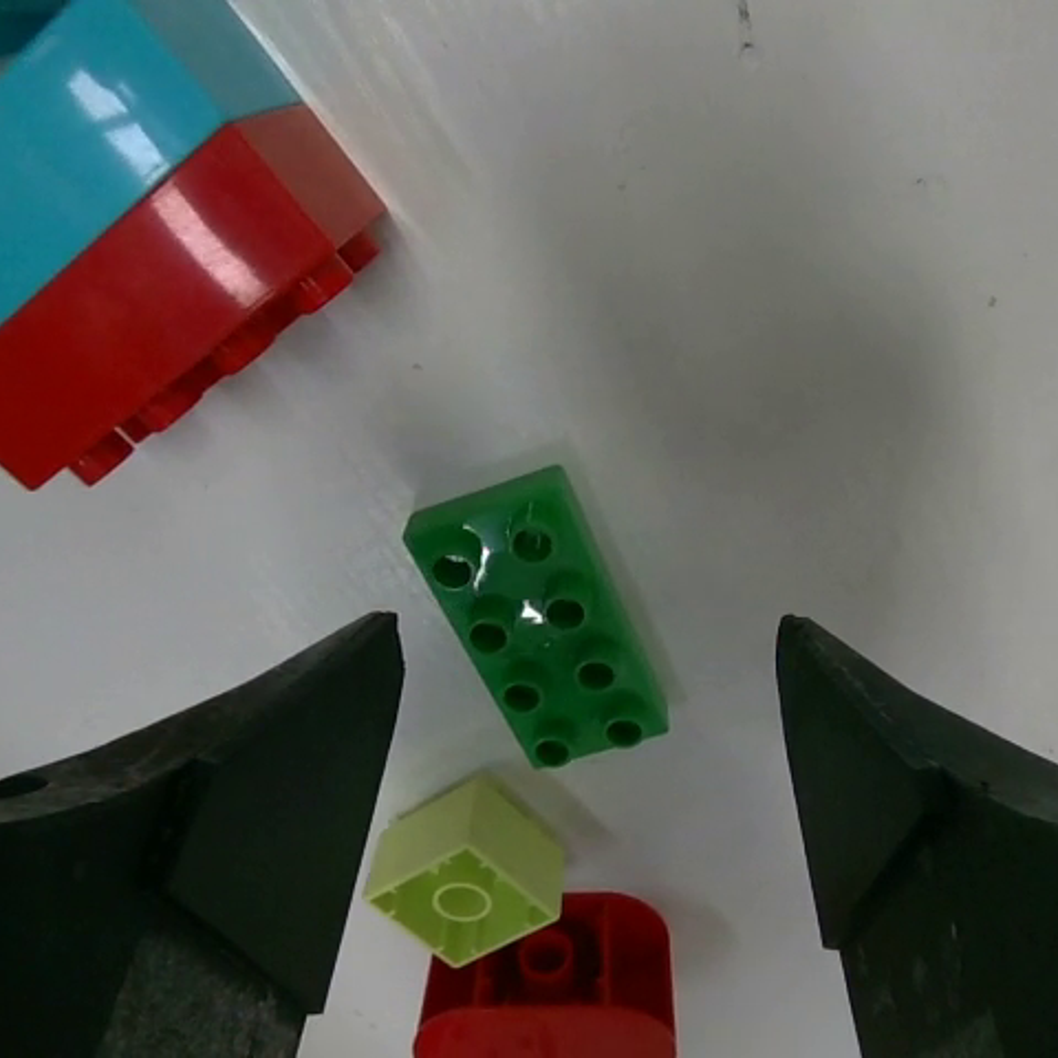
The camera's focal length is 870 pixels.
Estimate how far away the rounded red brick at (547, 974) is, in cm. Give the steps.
Physical span ≈ 6.0 cm
Edges: (428, 974), (671, 974)
Apparent span = 671 - 428 = 243 px
Depth = focal length · physical span / apparent span = 870 · 6.0 / 243 = 21.5 cm
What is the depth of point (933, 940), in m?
0.07
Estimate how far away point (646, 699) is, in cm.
17.9
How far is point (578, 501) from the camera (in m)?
0.17
